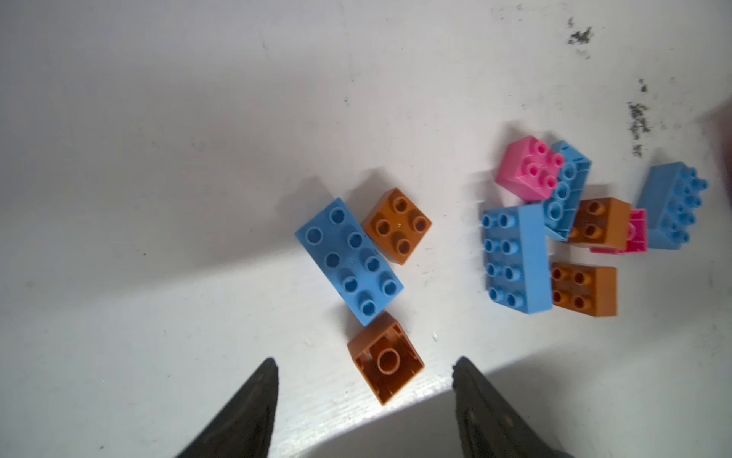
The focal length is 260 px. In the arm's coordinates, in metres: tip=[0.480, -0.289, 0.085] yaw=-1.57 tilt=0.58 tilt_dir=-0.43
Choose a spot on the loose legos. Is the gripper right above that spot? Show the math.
Loose legos: at (349, 262)
Going straight down, the gripper lands at: (333, 318)
Gap right in the picture ≈ 0.006 m
Gap up in the picture ≈ 0.034 m
Picture right, in the arm's axes = (cos(yaw), sin(yaw)) = (cos(-1.57), sin(-1.57)) = (0.001, -1.000)
Picture up, in the arm's axes = (-sin(yaw), cos(yaw)) = (1.000, 0.001)
Move = gap right · picture right + gap up · picture up = 0.006 · (0.001, -1.000) + 0.034 · (1.000, 0.001) = (0.034, -0.006) m
Target = tip + move = (0.480, -0.289) + (0.034, -0.006) = (0.514, -0.295) m
Length of the move = √(0.034² + (-0.006)²) = 0.035 m
Lined up (within 0.02 m)? 0.035 ≥ 0.02, so no
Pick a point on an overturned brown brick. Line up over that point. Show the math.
Overturned brown brick: at (387, 362)
Going straight down, the gripper lands at: (333, 318)
Gap right in the picture ≈ 0.028 m
Gap up in the picture ≈ -0.021 m
Picture right, in the arm's axes = (cos(yaw), sin(yaw)) = (cos(-1.57), sin(-1.57)) = (0.001, -1.000)
Picture up, in the arm's axes = (-sin(yaw), cos(yaw)) = (1.000, 0.001)
Move = gap right · picture right + gap up · picture up = 0.028 · (0.001, -1.000) + (-0.021) · (1.000, 0.001) = (-0.021, -0.028) m
Target = tip + move = (0.480, -0.289) + (-0.021, -0.028) = (0.459, -0.317) m
Length of the move = √((-0.021)² + (-0.028)²) = 0.035 m
Lined up to begin with (within 0.02 m)? 0.035 ≥ 0.02, so no
